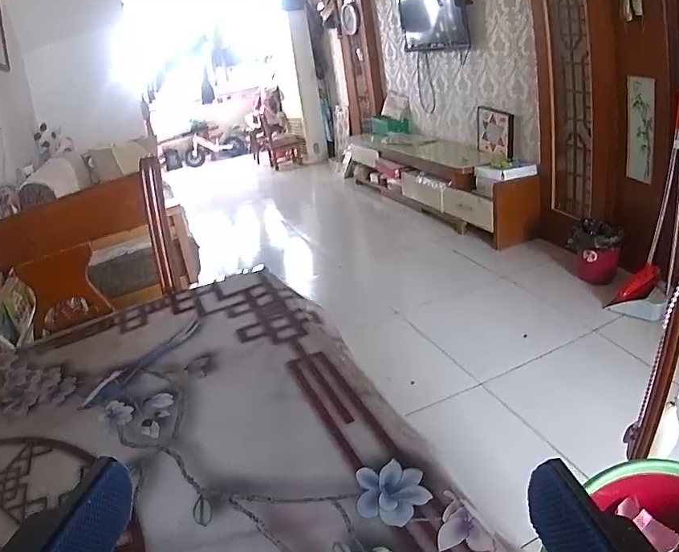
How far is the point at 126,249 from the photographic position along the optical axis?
204.6cm

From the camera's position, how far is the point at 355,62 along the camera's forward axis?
415.7 centimetres

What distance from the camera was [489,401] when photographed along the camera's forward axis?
59.63 inches

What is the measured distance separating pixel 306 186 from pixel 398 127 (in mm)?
975

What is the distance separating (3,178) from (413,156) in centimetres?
246.8

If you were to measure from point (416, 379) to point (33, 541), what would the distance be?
1676mm

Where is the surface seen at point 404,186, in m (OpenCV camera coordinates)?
(0.437, -0.612, 3.308)

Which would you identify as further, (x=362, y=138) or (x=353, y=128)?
(x=353, y=128)

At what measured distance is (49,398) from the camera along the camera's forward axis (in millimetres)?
520

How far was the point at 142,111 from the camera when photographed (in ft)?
11.430

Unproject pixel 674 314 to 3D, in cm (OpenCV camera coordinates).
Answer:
(41.7, 3.7, 51.1)

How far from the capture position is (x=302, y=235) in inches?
125.12

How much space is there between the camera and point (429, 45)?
3097 mm

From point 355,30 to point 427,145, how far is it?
1452 millimetres

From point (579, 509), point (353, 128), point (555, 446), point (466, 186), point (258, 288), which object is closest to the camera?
point (579, 509)

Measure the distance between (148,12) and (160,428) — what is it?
5297 mm

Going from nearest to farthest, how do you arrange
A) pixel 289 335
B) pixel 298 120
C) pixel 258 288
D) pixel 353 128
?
pixel 289 335 < pixel 258 288 < pixel 353 128 < pixel 298 120

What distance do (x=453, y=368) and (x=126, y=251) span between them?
4.792 ft

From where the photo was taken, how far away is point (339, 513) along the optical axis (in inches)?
13.24

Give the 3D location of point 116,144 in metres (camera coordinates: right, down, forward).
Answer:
(-1.526, -0.945, 3.095)

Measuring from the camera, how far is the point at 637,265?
6.754 ft

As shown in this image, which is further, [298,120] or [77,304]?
[298,120]

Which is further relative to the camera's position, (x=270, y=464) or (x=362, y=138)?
(x=362, y=138)
